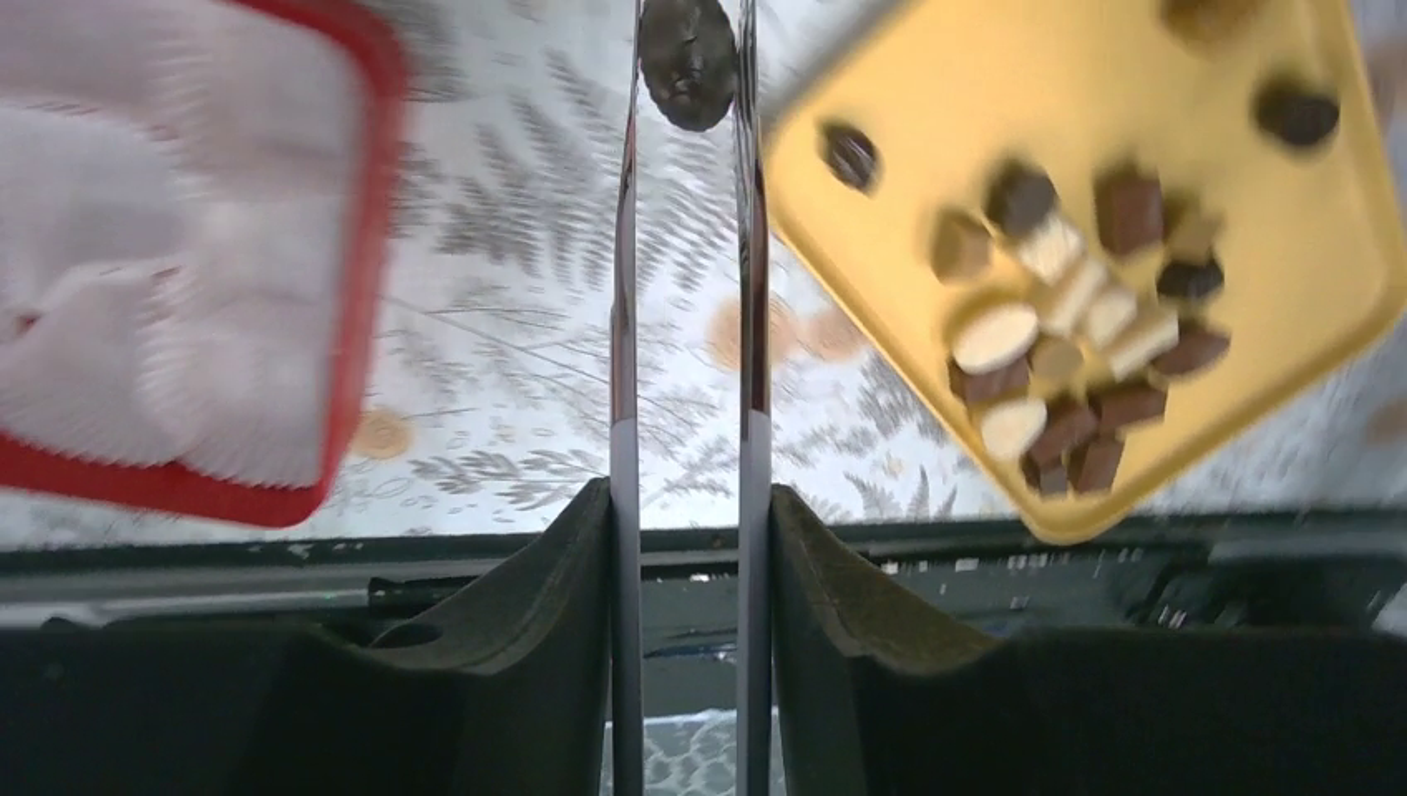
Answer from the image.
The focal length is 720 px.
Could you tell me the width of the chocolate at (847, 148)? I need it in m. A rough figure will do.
0.02 m
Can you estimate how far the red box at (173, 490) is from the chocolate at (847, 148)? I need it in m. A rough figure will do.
Roughly 0.29 m in a straight line.
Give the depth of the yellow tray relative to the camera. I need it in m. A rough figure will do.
Approximately 0.28 m.
